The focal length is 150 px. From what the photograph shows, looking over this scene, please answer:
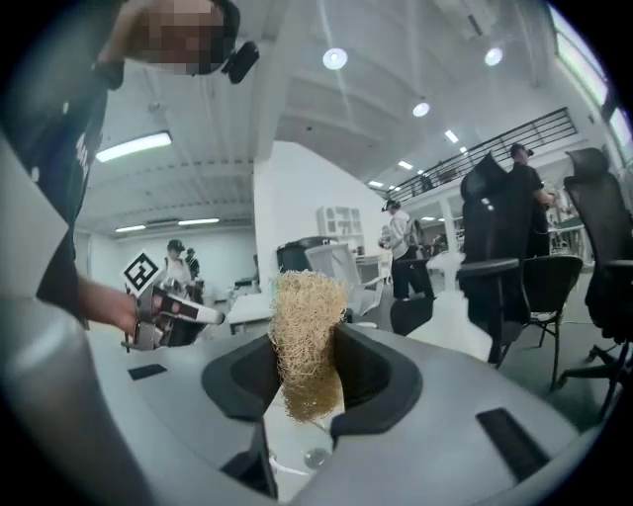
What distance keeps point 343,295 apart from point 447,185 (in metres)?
5.89

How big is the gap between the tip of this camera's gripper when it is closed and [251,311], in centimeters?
103.1

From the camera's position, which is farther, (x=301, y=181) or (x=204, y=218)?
(x=204, y=218)

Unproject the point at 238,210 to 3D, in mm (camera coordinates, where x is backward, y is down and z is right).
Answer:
(-4011, -1174, -2202)

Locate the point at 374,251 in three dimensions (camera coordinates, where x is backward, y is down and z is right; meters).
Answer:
(-3.491, 0.034, 1.465)

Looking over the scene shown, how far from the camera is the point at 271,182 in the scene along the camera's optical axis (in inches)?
79.05

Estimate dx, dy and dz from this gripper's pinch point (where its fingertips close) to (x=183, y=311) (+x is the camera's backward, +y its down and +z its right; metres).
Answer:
(-0.073, 0.044, -0.198)

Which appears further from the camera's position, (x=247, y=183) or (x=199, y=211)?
(x=199, y=211)

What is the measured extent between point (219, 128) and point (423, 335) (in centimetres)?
253.2

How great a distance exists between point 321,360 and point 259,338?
4.8 cm

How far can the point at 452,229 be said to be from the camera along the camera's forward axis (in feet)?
12.02

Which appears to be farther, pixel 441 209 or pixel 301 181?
pixel 441 209

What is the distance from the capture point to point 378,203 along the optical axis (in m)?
3.81

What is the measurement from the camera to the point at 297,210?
110.71 inches

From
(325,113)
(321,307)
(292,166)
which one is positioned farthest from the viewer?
(325,113)

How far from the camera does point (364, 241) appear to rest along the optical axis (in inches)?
130.47

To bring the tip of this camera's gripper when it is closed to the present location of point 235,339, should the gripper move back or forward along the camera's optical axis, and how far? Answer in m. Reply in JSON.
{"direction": "back", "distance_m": 0.031}

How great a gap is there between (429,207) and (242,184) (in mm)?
5732

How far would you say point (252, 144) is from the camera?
74.27 inches

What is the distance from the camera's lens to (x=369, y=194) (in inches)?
146.94

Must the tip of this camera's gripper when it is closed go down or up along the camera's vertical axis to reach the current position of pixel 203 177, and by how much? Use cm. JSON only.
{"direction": "up", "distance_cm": 133.2}

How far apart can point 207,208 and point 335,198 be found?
344.7cm

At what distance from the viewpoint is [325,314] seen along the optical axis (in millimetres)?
98

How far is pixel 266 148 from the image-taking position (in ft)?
5.74

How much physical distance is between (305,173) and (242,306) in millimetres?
2876

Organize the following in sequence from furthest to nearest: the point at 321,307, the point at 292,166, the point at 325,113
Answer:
the point at 325,113 > the point at 292,166 > the point at 321,307

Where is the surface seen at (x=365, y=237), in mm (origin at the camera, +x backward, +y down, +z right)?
(-3429, -297, 1214)
